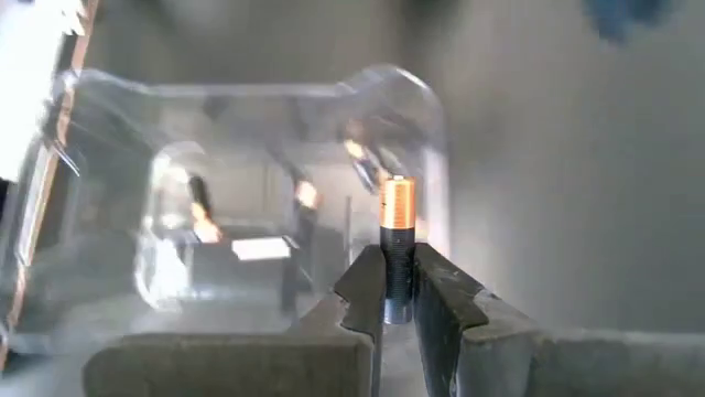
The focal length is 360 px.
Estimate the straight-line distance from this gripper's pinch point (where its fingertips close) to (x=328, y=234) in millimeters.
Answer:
206

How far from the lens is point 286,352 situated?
0.036 metres

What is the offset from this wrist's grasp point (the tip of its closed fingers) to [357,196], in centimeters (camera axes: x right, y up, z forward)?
(-1.0, 2.1, 20.7)

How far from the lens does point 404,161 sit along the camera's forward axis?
32.3cm

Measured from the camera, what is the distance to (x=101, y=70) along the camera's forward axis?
0.356 m

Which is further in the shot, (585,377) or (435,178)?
(435,178)

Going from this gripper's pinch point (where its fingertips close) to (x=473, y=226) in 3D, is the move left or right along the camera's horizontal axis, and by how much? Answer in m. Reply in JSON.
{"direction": "right", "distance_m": 0.090}

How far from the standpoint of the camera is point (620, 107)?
0.324 m

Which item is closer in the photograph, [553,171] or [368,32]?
[553,171]

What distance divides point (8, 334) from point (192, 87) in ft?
0.892

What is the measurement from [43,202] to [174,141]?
135 millimetres

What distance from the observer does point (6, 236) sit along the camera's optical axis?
322 millimetres

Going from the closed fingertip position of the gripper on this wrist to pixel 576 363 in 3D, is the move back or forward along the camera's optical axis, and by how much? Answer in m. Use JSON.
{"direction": "back", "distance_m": 0.074}

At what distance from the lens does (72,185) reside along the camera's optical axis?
335mm

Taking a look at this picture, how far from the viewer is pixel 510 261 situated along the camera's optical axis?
0.983 feet

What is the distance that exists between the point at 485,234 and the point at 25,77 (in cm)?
47.2

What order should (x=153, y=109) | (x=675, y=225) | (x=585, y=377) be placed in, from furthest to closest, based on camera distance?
(x=153, y=109) → (x=675, y=225) → (x=585, y=377)

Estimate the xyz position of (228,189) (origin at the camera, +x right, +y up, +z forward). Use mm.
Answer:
(-117, 10, 326)

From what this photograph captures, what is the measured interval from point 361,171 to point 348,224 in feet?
0.159

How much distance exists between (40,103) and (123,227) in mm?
160

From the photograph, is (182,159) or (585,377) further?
(182,159)

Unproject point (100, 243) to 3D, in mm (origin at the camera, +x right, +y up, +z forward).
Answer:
(-232, -39, 322)

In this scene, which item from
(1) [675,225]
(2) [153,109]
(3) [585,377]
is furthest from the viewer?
(2) [153,109]

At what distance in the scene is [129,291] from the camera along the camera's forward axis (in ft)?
1.027

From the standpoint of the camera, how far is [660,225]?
11.75 inches

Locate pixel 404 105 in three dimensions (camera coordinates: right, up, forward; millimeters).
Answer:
(45, 89, 337)

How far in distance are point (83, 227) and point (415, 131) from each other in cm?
31.9
